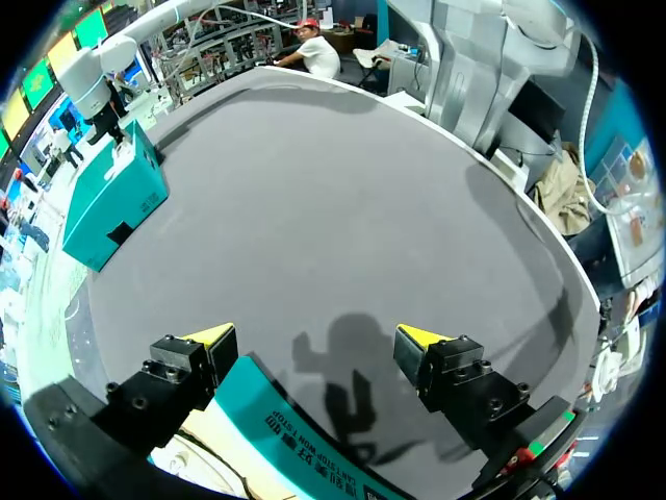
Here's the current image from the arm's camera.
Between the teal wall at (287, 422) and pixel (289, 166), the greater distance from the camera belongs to pixel (289, 166).
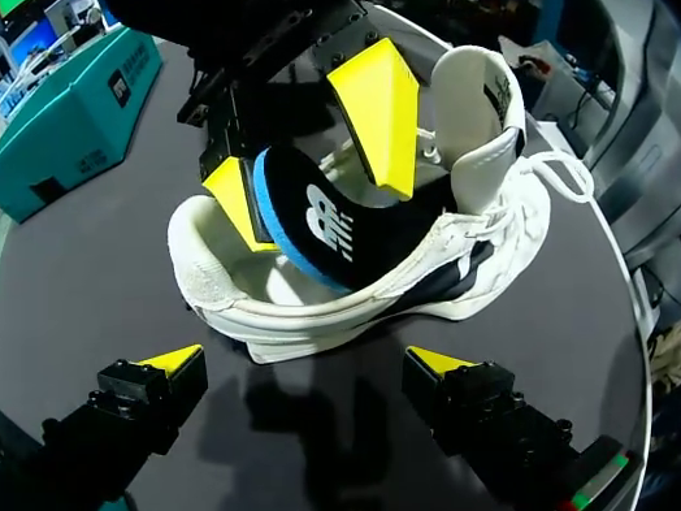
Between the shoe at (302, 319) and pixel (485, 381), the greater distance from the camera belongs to the shoe at (302, 319).
